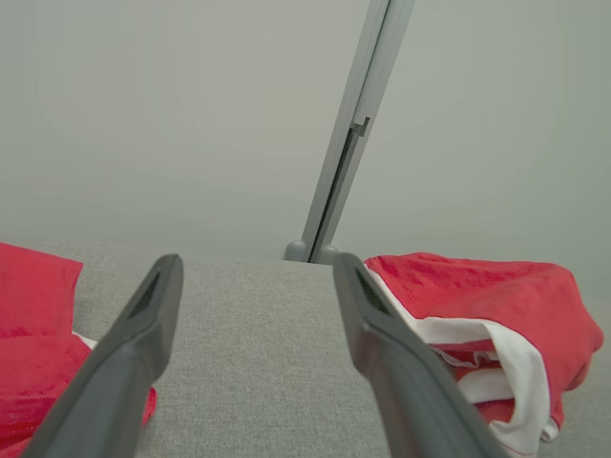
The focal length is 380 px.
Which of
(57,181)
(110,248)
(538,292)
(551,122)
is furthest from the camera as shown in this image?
(551,122)

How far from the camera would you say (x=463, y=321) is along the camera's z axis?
26.0 cm

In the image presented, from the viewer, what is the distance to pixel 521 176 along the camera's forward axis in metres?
0.810

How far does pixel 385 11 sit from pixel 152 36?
1.208ft

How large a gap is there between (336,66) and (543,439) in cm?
56.7

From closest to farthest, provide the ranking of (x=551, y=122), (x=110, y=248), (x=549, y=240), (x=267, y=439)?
(x=267, y=439) < (x=110, y=248) < (x=551, y=122) < (x=549, y=240)

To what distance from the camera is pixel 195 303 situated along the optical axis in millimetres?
312

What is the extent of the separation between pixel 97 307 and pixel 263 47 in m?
0.486

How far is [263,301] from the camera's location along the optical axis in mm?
341

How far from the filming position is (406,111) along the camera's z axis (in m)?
0.702

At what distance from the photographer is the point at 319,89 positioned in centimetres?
65.0

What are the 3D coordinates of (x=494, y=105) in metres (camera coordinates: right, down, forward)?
(0.343, -0.226, 0.730)

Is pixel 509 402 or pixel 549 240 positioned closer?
pixel 509 402

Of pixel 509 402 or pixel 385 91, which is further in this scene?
pixel 385 91

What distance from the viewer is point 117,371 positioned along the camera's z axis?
2.57 inches

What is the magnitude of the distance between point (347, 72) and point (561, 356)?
1.764ft

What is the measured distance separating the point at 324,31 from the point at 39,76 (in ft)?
1.473

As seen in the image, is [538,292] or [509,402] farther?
[538,292]

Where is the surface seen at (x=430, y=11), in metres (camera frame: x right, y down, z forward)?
(0.200, -0.351, 0.636)

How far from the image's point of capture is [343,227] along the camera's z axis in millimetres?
783

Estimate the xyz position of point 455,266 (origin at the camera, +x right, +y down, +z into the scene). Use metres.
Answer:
(0.143, 0.037, 0.380)

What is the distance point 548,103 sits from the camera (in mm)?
750

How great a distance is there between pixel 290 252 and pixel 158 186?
286mm
